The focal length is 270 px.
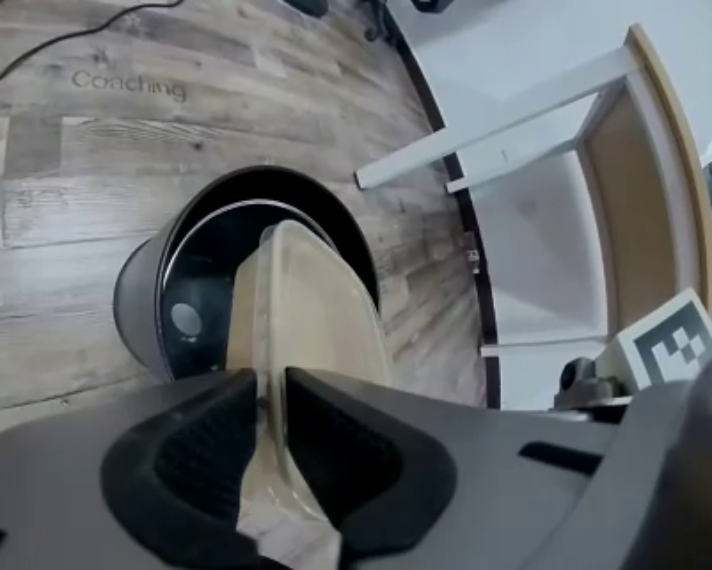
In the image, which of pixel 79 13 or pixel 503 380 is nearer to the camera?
pixel 79 13

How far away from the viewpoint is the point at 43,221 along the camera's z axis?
0.190m

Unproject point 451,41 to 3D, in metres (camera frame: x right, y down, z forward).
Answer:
(0.708, -1.432, 1.323)

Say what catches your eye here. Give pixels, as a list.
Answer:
- bin (135,308)
- container (320,308)

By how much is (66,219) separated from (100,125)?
0.535 ft

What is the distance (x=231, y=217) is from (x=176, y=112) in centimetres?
34.3

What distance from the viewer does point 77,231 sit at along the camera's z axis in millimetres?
229

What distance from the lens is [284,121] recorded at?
55.4cm

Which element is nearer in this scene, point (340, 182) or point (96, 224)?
point (96, 224)

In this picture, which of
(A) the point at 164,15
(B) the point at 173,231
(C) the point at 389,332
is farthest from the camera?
(C) the point at 389,332

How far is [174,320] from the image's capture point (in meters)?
0.323

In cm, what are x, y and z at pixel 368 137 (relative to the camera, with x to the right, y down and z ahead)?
(6.5, -50.2, 87.2)

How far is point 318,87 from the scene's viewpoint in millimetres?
684

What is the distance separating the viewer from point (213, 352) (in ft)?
1.200

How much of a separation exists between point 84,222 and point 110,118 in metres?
0.182

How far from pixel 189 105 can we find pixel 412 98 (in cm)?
145.6

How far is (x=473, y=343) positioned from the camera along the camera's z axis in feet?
5.018

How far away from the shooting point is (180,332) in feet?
1.077
